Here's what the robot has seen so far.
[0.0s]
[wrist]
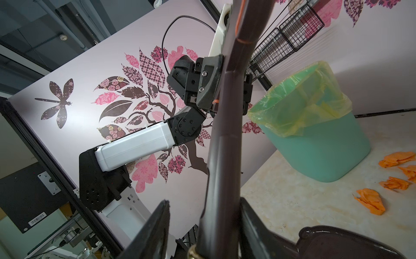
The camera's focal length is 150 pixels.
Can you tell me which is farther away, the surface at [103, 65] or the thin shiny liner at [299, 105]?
the surface at [103, 65]
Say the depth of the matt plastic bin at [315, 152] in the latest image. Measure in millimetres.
380 mm
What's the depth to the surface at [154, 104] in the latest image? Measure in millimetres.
730 mm
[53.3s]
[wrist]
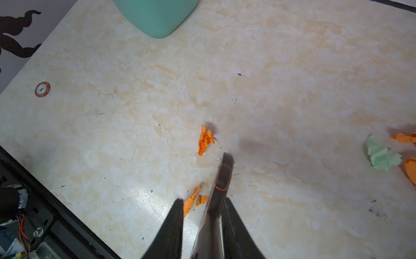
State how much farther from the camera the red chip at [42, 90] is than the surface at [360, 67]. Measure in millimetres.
74 mm
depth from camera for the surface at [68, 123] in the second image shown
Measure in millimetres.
345 mm
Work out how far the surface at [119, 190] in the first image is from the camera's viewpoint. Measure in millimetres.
344 mm
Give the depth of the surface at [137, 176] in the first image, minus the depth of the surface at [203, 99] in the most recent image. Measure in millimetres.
355 mm
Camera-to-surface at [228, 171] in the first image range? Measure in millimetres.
84 mm
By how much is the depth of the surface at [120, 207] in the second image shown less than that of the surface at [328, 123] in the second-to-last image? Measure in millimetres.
70 mm
